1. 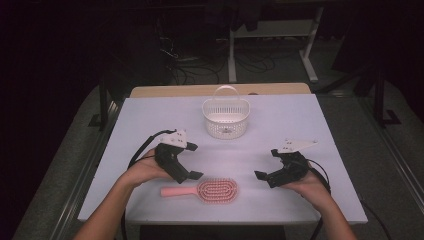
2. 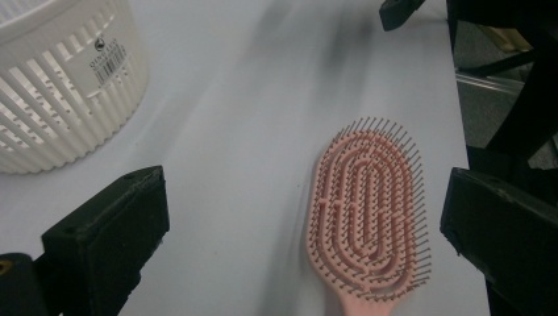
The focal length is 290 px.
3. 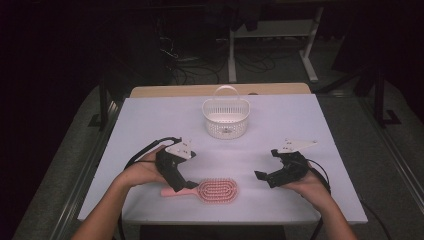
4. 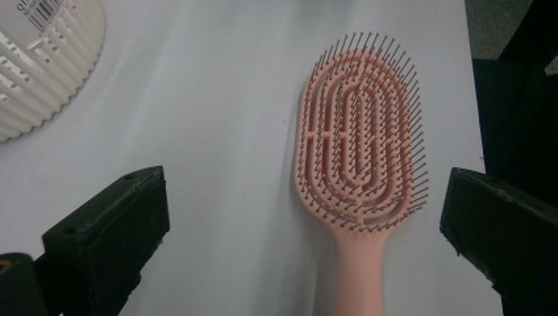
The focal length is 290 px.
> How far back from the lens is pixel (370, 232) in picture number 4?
144 millimetres
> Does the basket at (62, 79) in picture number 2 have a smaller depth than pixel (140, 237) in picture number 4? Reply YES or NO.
NO
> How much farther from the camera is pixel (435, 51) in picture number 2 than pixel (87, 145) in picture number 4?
122 millimetres
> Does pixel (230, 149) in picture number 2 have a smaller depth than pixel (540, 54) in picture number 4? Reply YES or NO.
YES
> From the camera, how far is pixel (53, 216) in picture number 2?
185 millimetres
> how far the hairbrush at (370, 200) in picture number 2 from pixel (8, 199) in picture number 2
242 millimetres
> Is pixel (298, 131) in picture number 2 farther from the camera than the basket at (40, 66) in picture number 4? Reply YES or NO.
YES
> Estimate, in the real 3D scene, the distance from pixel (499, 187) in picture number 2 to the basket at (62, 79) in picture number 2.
204 millimetres
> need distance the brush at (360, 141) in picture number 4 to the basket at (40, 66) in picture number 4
194 millimetres
